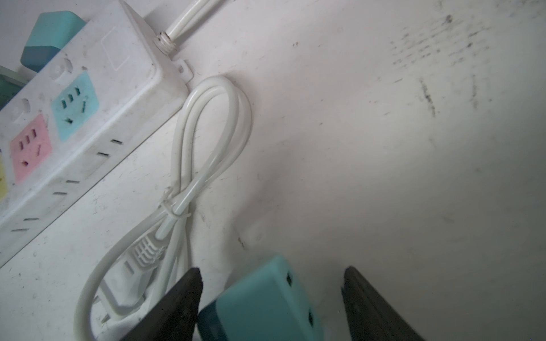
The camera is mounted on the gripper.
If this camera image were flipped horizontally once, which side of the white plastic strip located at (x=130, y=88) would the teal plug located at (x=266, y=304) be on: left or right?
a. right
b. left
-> b.
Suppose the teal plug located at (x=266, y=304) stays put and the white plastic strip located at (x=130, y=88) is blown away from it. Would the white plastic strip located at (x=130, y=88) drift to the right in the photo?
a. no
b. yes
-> a.
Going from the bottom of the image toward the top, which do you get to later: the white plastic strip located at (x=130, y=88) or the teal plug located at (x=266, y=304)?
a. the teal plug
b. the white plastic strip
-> b.
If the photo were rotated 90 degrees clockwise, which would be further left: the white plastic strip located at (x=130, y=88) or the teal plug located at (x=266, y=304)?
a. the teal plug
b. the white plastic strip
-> a.
